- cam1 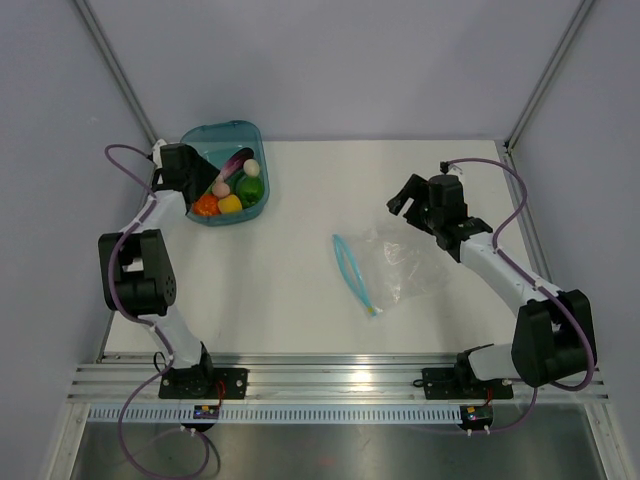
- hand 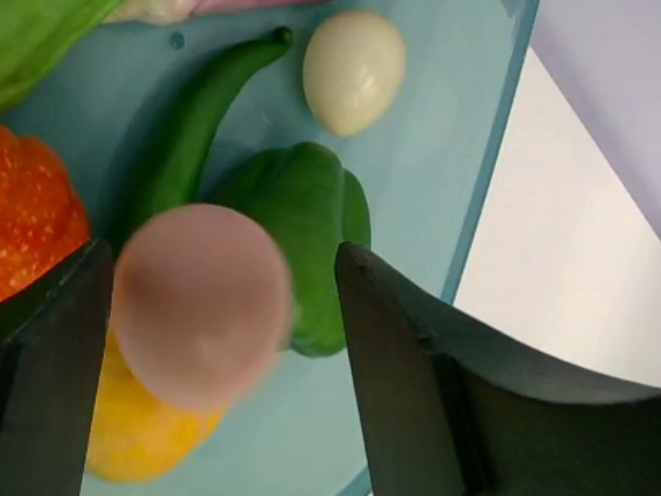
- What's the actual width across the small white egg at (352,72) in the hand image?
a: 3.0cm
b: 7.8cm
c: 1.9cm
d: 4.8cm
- d
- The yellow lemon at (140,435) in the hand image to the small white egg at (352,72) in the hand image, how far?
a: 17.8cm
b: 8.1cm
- a
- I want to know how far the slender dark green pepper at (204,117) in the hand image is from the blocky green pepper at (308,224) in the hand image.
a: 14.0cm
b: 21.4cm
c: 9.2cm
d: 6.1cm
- d
